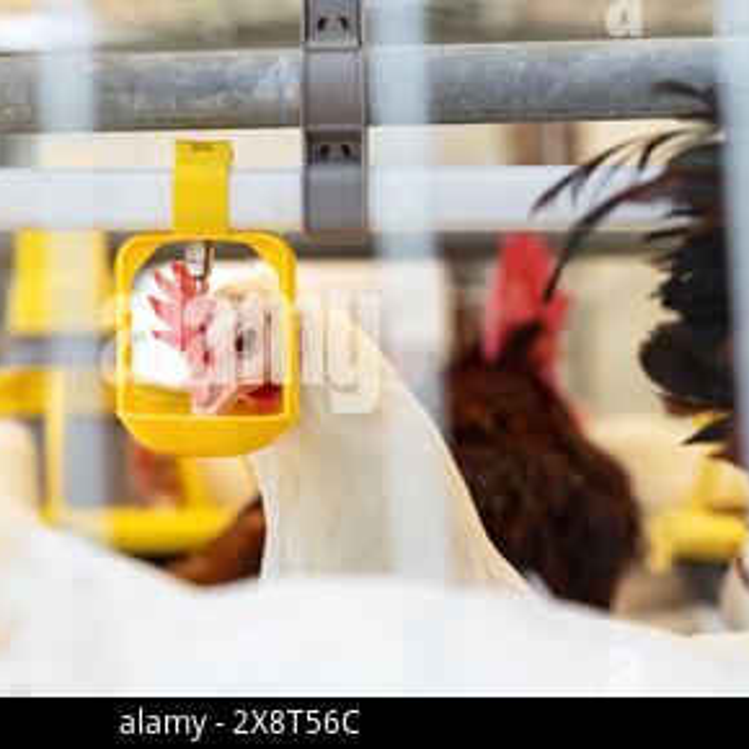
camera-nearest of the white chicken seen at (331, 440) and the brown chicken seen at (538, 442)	the white chicken
